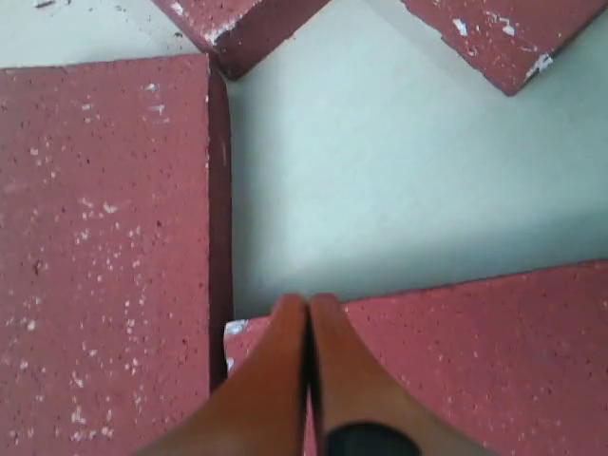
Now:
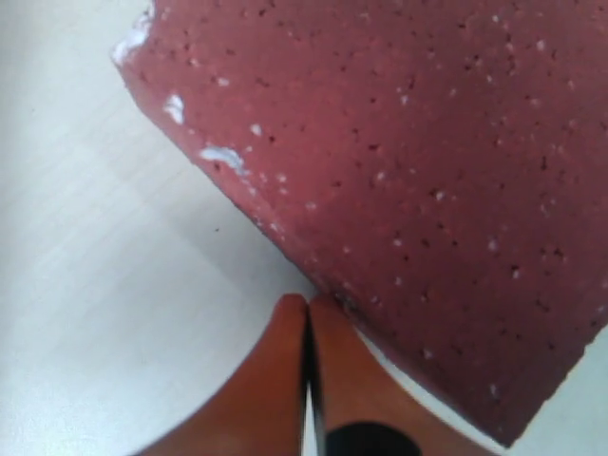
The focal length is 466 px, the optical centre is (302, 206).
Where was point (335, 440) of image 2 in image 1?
on the gripper
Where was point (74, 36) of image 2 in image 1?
[278, 246]
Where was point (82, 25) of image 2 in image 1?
[282, 241]
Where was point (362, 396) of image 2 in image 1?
on the gripper
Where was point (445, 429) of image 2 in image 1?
on the gripper
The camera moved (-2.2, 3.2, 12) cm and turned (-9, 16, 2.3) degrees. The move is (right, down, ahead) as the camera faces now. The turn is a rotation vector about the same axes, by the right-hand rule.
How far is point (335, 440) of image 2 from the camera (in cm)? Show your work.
Match in image 1: it moves with the camera, so can't triangulate
Estimated depth ≈ 6.0 cm
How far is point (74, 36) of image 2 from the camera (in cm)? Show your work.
Match in image 1: (278, 246)
Lens distortion: small
With the camera's turn undone = (278, 246) rotated by (9, -16, -2.3) degrees = (142, 176)
Parallax in y = 176 - 36 = 140 px
Pixels from centre = 176 - 206 = -30 px
Depth = (focal length * move down - pixels from centre * move ahead) / parallax = (466 * 3.2 - (-30) * 12) / 140 = (1491.2 - (-360)) / 140 = 1851.2 / 140 = 13.2 cm
